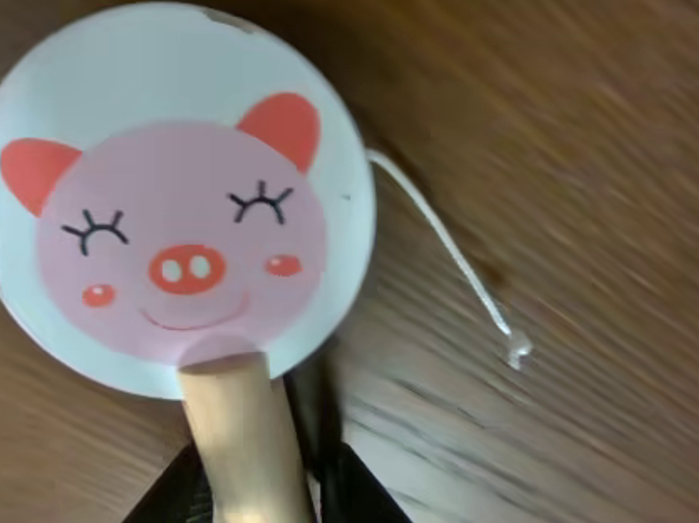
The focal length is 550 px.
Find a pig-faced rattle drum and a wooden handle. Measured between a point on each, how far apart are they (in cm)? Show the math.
Pig-faced rattle drum: at (171, 185), depth ≈ 6.2 cm
Wooden handle: at (238, 414), depth ≈ 7.5 cm
Gap in the image plane ≈ 3.0 cm
Depth gap = 7.5 − 6.2 = 1.3 cm
Total distance = √(gap in the image plane² + depth gap²) = √(3.0² + 1.3²) = 3.3 cm
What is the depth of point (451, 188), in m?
0.08
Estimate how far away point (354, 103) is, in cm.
7.2
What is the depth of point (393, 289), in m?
0.08
